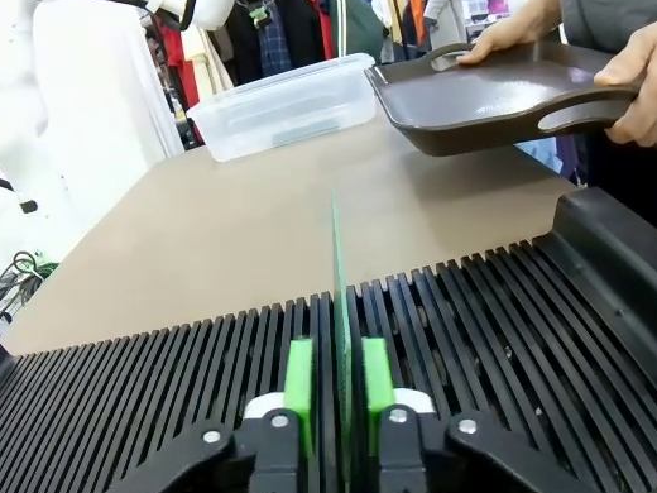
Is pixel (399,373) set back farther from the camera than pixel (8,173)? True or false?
false
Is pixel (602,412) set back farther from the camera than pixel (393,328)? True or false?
false
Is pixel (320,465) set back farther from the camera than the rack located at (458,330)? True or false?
false
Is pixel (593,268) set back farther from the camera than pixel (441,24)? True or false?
false
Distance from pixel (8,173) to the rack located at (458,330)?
About 36.6 in apart.
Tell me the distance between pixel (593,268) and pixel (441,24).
I get 124.3 in.
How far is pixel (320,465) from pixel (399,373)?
Approximately 2.5 in.
